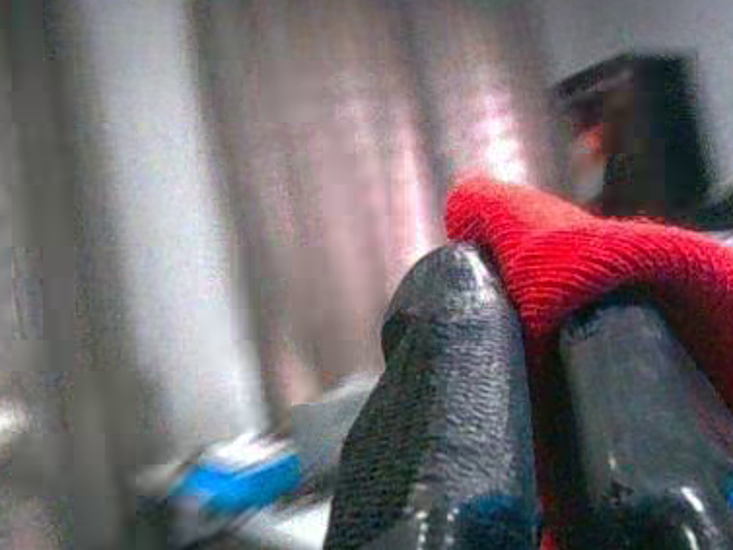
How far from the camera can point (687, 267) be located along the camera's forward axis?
7.3cm

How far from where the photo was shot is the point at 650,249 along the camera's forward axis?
0.239 ft

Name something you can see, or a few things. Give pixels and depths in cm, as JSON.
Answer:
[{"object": "red garment", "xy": [681, 313], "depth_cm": 7.4}]

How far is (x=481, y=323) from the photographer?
2.66 inches

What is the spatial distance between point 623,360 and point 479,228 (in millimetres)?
25

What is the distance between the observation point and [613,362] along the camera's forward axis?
6.5 centimetres

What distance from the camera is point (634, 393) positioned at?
0.062 m

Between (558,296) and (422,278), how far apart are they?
13 mm

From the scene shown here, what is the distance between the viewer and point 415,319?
7.1 cm

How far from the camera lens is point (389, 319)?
0.247ft

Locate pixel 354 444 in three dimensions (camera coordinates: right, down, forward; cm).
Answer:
(-0.1, 1.4, 6.6)

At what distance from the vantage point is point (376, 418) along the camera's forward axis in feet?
0.215

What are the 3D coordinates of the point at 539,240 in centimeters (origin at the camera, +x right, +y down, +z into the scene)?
(1.7, -0.3, 7.6)
